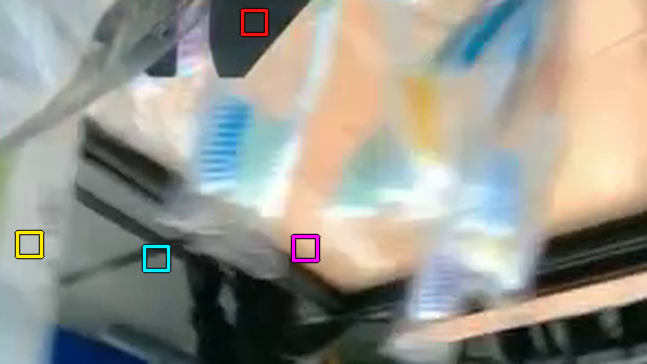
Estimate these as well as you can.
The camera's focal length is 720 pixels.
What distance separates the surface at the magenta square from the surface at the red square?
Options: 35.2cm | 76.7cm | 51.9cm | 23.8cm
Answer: 51.9cm
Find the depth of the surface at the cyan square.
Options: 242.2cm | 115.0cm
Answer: 242.2cm
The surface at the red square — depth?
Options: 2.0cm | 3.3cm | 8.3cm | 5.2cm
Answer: 8.3cm
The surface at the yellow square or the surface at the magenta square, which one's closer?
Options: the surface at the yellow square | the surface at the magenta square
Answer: the surface at the yellow square
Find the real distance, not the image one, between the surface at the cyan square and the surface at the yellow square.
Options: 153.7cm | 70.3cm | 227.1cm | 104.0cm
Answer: 227.1cm
